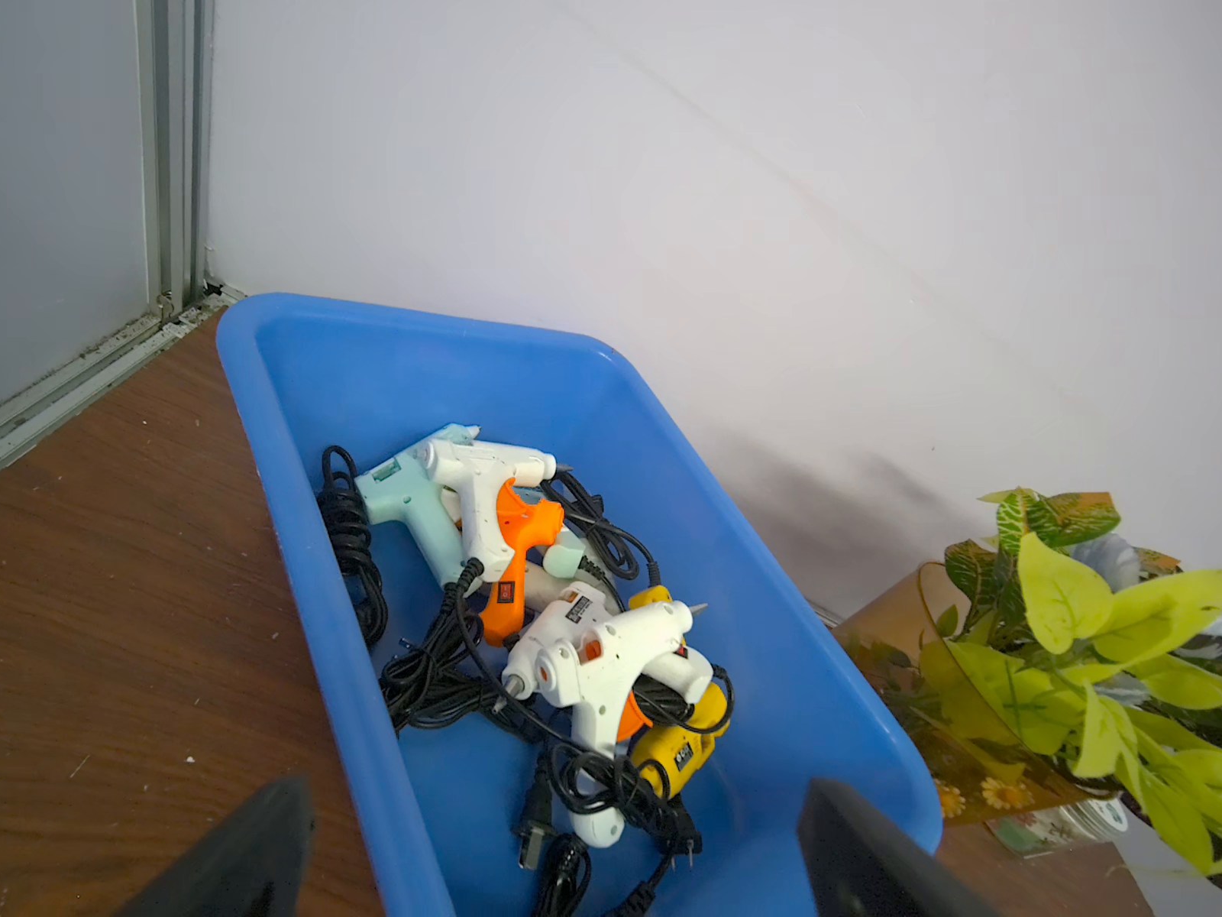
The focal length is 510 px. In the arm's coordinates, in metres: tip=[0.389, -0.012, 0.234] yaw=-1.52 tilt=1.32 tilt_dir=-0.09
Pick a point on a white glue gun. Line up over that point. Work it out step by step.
White glue gun: pixel (582, 654)
Where the gripper would land: (396, 897)
Offset right in the picture ≈ 0.093 m
Offset up in the picture ≈ 0.118 m
Picture right, in the arm's axes = (cos(yaw), sin(yaw)) = (cos(-1.52), sin(-1.52)) = (0.051, -0.999)
Picture up, in the arm's axes = (-sin(yaw), cos(yaw)) = (0.999, 0.051)
Move = offset right · picture right + offset up · picture up = 0.093 · (0.051, -0.999) + 0.118 · (0.999, 0.051) = (0.123, -0.087) m
New position = tip + move = (0.389, -0.012) + (0.123, -0.087) = (0.512, -0.099) m
Length of the move = √(0.123² + (-0.087)²) = 0.151 m
Lined up to begin with (within 0.02 m)? 0.151 ≥ 0.02, so no
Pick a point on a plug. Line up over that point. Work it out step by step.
Plug: pixel (537, 819)
Where the gripper would land: (396, 897)
Offset right in the picture ≈ 0.098 m
Offset up in the picture ≈ 0.059 m
Picture right, in the arm's axes = (cos(yaw), sin(yaw)) = (cos(-1.52), sin(-1.52)) = (0.051, -0.999)
Picture up, in the arm's axes = (-sin(yaw), cos(yaw)) = (0.999, 0.051)
Move = offset right · picture right + offset up · picture up = 0.098 · (0.051, -0.999) + 0.059 · (0.999, 0.051) = (0.064, -0.095) m
New position = tip + move = (0.389, -0.012) + (0.064, -0.095) = (0.453, -0.107) m
Length of the move = √(0.064² + (-0.095)²) = 0.115 m
Lined up to begin with (within 0.02 m)? 0.115 ≥ 0.02, so no
